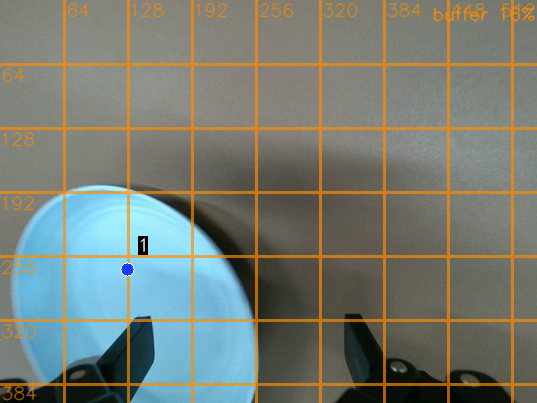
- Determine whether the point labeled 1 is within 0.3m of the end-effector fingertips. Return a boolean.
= true
